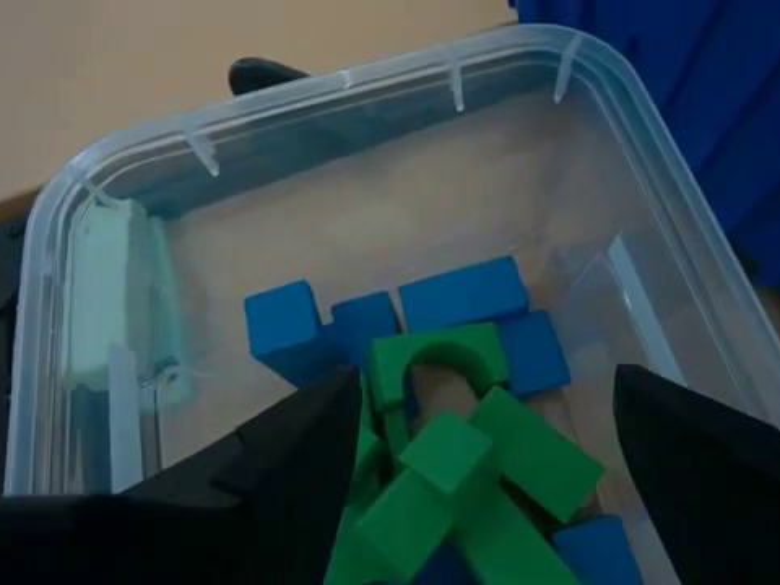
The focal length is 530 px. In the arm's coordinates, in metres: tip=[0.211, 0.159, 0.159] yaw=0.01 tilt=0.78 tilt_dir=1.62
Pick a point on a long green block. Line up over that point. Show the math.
Long green block: pixel (405, 522)
Going straight down, the gripper lands at: (481, 458)
Gap right in the picture ≈ -0.030 m
Gap up in the picture ≈ -0.023 m
Picture right, in the arm's axes = (cos(yaw), sin(yaw)) = (cos(0.01), sin(0.01)) = (1.000, 0.010)
Picture up, in the arm's axes = (-sin(yaw), cos(yaw)) = (-0.010, 1.000)
Move = gap right · picture right + gap up · picture up = -0.030 · (1.000, 0.010) + (-0.023) · (-0.010, 1.000) = (-0.030, -0.023) m
Goal = tip + move = (0.211, 0.159) + (-0.030, -0.023) = (0.181, 0.136) m
Length of the move = √((-0.030)² + (-0.023)²) = 0.038 m
Lined up already (within 0.02 m)? 0.038 ≥ 0.02, so no
